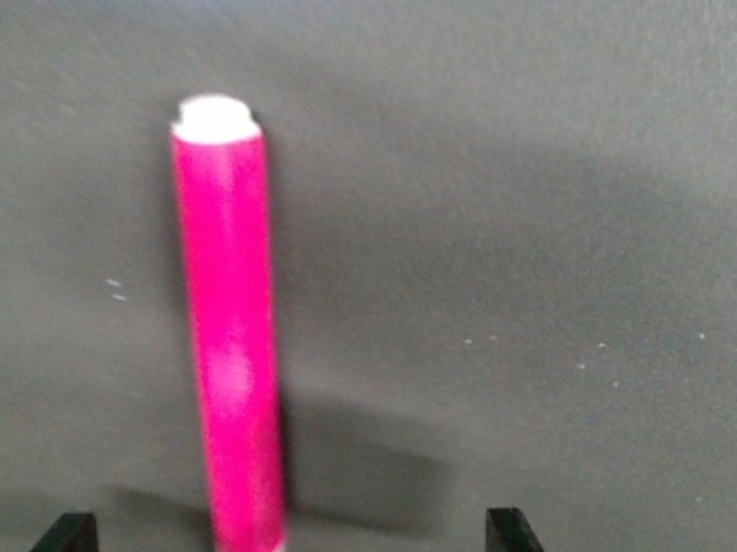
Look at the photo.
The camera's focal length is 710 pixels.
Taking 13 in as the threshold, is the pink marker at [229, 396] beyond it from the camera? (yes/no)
no
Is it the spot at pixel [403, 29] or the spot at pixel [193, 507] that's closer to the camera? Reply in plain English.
It looks like the spot at pixel [403, 29] is nearer.
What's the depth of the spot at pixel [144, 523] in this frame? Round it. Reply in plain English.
About 6 in.
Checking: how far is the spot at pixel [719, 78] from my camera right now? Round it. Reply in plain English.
I'd estimate 5 in.
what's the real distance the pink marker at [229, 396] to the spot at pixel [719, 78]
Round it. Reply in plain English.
Roughly 4 in in a straight line.
